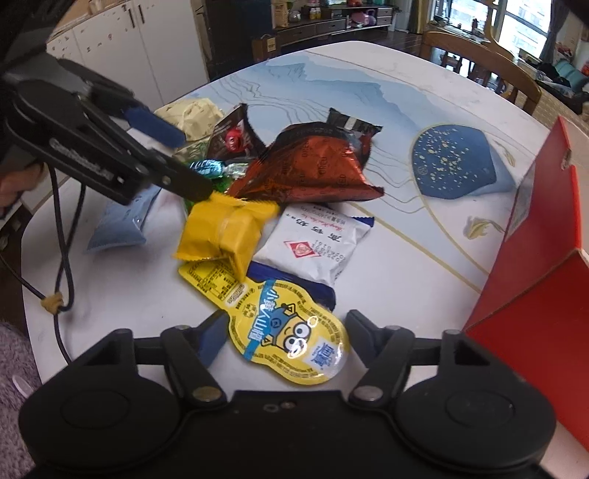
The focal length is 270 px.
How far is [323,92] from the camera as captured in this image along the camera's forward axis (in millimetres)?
323

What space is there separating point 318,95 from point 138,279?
303 mm

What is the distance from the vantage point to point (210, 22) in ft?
4.933

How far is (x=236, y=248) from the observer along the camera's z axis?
0.159m

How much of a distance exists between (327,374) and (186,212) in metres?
0.158

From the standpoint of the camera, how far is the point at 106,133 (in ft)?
0.328

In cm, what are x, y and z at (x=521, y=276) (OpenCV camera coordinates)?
(12.8, 1.4, 11.1)

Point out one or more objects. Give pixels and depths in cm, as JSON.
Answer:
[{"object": "yellow cartoon jelly pouch", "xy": [280, 324], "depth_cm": 15.6}, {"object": "light blue packet", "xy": [122, 221], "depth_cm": 19.5}, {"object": "white sachet", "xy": [317, 240], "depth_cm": 17.9}, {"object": "yellow wrapped block", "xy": [225, 232], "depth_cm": 16.2}]

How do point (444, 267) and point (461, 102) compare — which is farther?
point (461, 102)

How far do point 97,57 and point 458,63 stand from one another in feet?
10.470

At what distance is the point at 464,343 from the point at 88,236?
0.291 meters

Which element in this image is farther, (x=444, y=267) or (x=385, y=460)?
(x=444, y=267)

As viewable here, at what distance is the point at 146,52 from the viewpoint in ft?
4.148

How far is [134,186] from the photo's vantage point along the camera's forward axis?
0.115m

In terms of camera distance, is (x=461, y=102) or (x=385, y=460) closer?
(x=385, y=460)

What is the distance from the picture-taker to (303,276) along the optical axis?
165mm

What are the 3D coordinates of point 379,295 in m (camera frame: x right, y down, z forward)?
(0.060, 0.029, 0.175)

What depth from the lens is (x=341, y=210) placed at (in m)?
0.213
